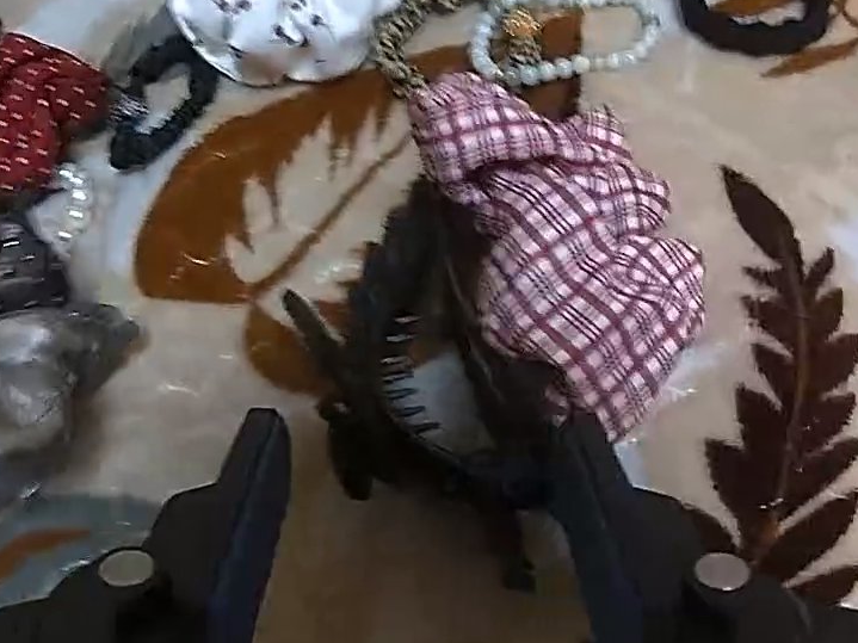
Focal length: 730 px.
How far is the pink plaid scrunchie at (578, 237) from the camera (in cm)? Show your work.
Real size ≈ 7.1 cm
Edges: (520, 96), (636, 423)
Size in pixels = √((636 − 520)² + (423 − 96)²) = 347 px
Depth = focal length × real size / size in pixels = 730 × 7.1 / 347 = 14.9 cm
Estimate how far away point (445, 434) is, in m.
0.162
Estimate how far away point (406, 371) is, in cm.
17.2
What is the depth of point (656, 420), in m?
0.160
